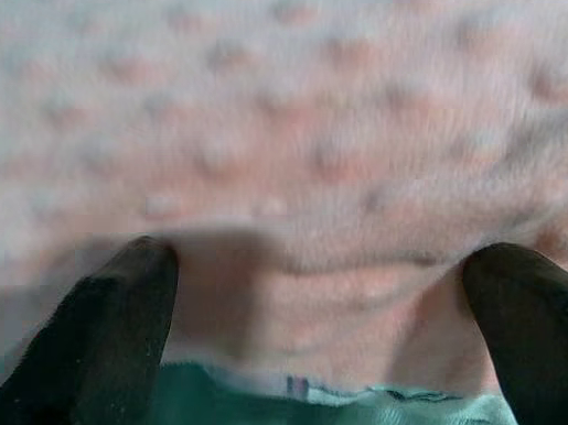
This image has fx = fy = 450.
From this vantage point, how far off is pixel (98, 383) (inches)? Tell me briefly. From the viewpoint of this photo, pixel (98, 383) is 2.5 in away.
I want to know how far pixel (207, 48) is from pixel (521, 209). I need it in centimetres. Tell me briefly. The actual distance between pixel (207, 48) and pixel (521, 209) is close to 7.9 cm.
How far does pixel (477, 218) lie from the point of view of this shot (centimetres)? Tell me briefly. From where the picture was taken, pixel (477, 218) is about 8.9 cm away.
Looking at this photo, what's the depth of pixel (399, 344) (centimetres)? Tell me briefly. The depth of pixel (399, 344) is 10.5 cm.
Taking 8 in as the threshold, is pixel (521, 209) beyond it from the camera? no
